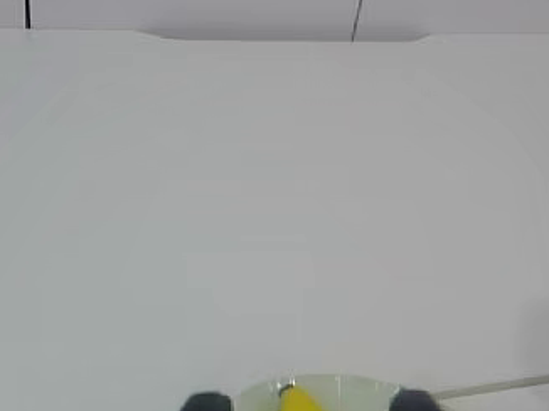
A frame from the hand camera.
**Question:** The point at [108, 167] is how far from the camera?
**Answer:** About 76 centimetres.

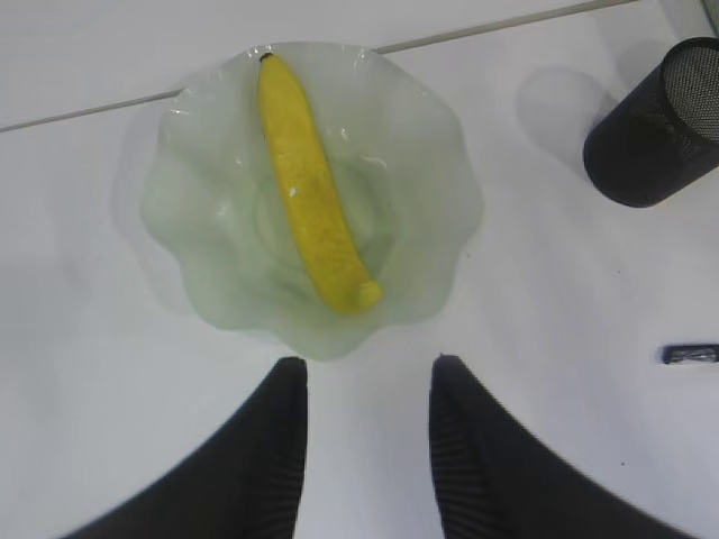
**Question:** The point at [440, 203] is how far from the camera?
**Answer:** About 40 centimetres.

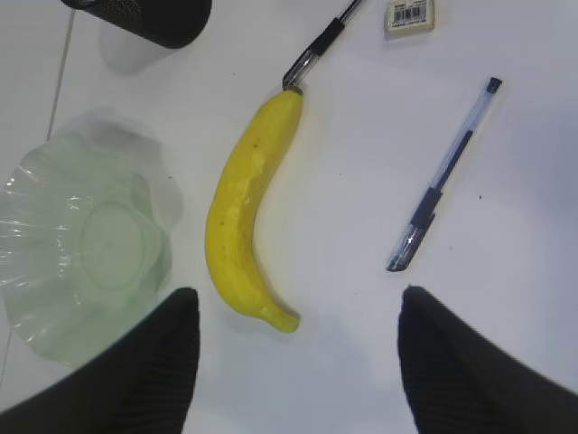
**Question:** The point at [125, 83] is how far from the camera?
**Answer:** About 46 centimetres.

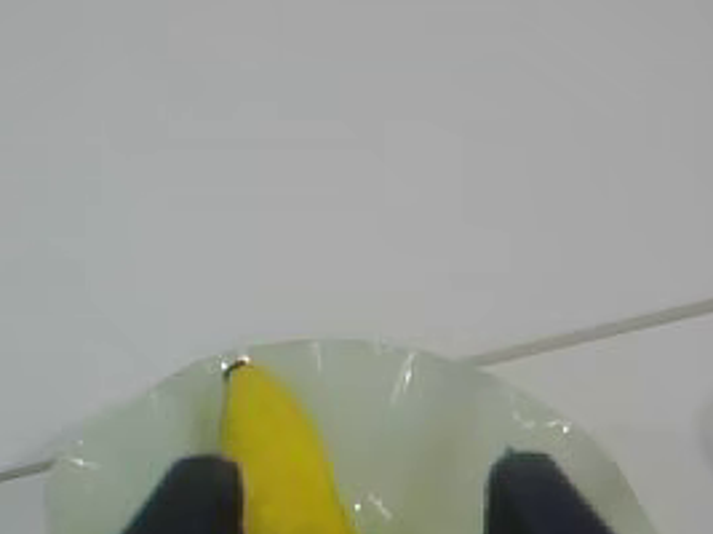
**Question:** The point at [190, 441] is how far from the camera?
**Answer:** About 48 centimetres.

